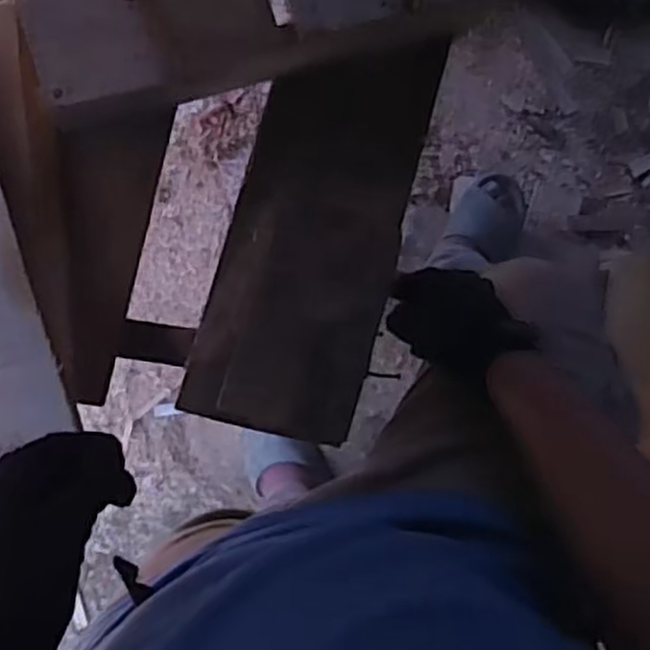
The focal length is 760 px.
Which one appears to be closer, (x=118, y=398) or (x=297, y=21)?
(x=297, y=21)

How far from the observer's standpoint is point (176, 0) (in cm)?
59.8

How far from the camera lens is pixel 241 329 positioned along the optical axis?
0.683m

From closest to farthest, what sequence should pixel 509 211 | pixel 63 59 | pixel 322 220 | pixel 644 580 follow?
1. pixel 644 580
2. pixel 63 59
3. pixel 322 220
4. pixel 509 211

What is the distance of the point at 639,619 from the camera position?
405 millimetres

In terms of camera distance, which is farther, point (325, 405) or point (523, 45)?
point (523, 45)

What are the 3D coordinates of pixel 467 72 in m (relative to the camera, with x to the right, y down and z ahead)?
(0.273, -0.486, 1.418)

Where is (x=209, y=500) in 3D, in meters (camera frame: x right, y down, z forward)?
(-0.224, 0.341, 1.524)

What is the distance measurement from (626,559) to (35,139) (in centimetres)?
55.9

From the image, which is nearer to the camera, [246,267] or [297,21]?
[297,21]

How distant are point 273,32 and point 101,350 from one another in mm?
321

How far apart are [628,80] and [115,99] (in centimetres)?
114.5

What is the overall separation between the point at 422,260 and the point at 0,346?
0.825 metres

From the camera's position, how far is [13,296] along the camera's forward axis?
634 mm

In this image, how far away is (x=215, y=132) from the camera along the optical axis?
1323 mm

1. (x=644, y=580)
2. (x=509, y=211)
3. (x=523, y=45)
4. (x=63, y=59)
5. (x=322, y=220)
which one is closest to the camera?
(x=644, y=580)

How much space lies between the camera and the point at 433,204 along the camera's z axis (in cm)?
139.4

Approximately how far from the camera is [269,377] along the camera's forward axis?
2.244 feet

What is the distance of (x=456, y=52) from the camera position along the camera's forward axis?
1411mm

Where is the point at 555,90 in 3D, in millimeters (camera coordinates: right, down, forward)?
(448, -456, 1430)

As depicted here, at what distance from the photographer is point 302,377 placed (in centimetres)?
67.9

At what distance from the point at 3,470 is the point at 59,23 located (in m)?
0.337

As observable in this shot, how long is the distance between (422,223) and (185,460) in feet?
2.158
